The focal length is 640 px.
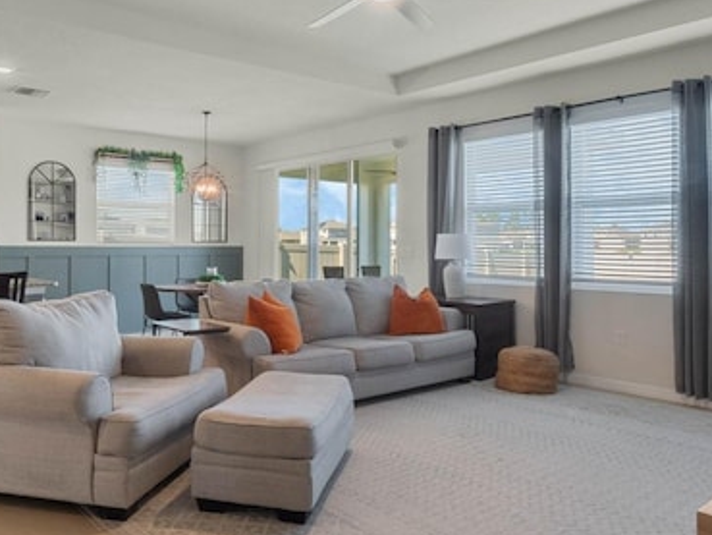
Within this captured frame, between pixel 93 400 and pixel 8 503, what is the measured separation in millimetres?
717

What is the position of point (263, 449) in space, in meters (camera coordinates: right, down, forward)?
(-0.40, 0.76, 2.69)

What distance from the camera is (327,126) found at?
7869mm

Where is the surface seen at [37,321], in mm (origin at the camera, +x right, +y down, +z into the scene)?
(-1491, 253, 2841)

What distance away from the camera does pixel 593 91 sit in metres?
5.53

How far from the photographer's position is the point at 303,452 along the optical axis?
2.68 m

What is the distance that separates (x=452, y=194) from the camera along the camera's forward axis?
253 inches

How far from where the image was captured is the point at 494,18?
189 inches

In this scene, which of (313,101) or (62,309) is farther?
(313,101)

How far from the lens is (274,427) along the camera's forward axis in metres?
2.69

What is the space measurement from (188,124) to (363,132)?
2.13 m

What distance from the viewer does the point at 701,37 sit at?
482cm

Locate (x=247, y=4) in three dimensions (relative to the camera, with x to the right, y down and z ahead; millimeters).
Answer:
(-759, -1838, 4310)

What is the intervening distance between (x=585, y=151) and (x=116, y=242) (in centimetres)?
552

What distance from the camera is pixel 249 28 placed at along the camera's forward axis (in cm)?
477

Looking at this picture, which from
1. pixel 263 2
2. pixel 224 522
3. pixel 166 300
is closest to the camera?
pixel 224 522

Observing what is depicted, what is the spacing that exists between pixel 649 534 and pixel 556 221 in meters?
3.24

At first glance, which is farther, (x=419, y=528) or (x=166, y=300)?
(x=166, y=300)

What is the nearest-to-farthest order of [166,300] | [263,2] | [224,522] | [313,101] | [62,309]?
[224,522], [62,309], [263,2], [313,101], [166,300]

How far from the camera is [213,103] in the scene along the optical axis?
6.45m

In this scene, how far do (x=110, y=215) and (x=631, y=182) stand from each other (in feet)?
19.2

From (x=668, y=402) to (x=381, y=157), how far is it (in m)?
3.87

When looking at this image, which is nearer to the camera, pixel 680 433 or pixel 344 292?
pixel 680 433
